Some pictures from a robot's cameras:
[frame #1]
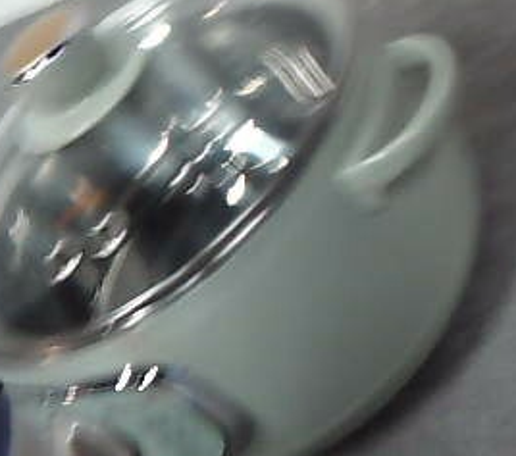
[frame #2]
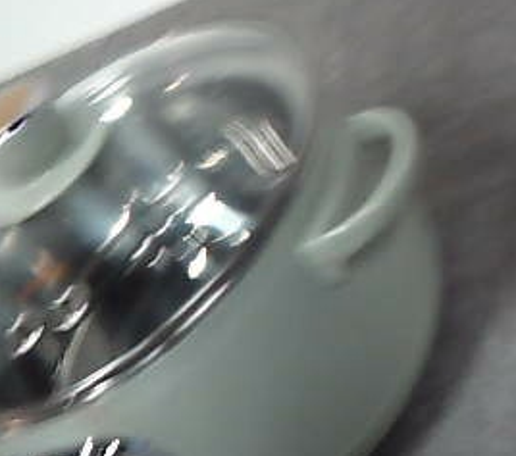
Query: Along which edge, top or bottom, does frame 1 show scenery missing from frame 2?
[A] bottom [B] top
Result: A
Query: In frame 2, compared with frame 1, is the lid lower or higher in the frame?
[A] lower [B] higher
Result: A
